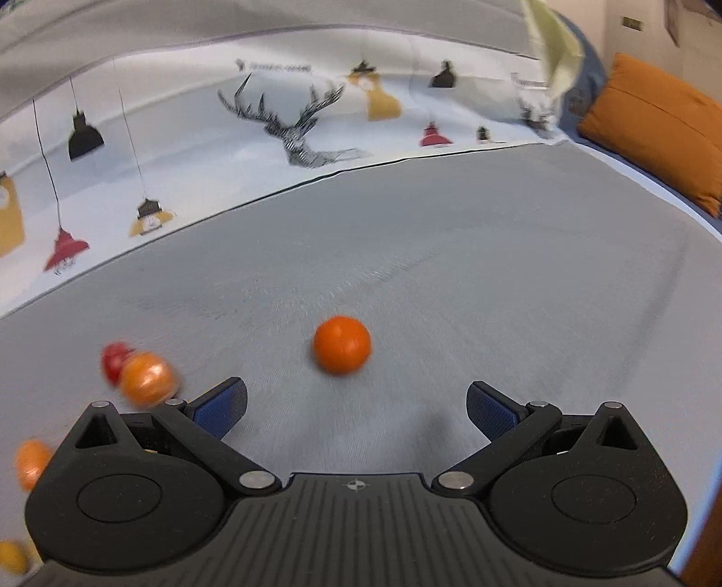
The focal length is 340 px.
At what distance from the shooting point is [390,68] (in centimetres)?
47.4

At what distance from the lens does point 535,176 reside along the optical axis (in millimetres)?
461

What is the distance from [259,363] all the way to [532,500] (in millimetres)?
189

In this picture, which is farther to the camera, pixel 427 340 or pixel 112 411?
pixel 427 340

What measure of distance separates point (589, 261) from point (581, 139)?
0.827 m

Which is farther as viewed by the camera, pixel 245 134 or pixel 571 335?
pixel 245 134

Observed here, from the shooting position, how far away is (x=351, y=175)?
43.2cm

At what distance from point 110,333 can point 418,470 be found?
260mm

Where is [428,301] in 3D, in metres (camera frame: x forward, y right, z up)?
(0.249, 0.052, 0.001)

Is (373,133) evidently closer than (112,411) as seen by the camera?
No

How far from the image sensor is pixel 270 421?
0.586 feet

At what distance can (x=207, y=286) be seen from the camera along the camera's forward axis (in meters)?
0.270

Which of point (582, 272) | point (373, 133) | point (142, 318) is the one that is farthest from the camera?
point (373, 133)

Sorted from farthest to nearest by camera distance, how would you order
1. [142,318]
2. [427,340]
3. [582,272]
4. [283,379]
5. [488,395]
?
[582,272] > [142,318] > [427,340] > [283,379] > [488,395]

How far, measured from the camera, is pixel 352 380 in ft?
0.656

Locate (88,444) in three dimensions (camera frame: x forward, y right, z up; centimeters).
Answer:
(6.1, -7.0, -3.7)

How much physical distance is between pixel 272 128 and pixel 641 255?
1.733 feet

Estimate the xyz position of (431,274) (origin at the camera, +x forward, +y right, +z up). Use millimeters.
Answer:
(273, 60, 23)

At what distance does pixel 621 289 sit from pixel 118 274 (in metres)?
0.512

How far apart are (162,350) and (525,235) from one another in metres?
0.357

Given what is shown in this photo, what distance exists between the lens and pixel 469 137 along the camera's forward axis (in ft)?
1.921

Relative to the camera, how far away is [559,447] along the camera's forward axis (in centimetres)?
7.6

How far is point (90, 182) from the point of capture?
33.4cm
